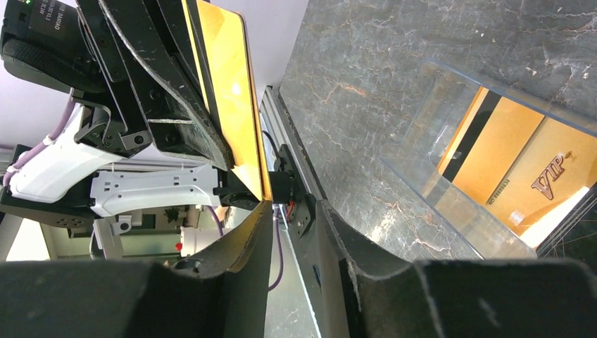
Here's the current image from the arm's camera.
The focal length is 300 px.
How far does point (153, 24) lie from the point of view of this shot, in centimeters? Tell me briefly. From the viewpoint of this photo, point (153, 24) is 17.7 cm away.
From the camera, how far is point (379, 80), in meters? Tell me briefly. Along the camera's viewing axis, point (379, 80) is 0.384 m out.
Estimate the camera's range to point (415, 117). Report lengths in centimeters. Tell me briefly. From the lens, point (415, 117) is about 32.6 cm away.
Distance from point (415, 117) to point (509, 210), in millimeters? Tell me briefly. The direct distance between point (509, 210) and point (415, 117) works out to 135 mm.
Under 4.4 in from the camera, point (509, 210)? no
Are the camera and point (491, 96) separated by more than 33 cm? no
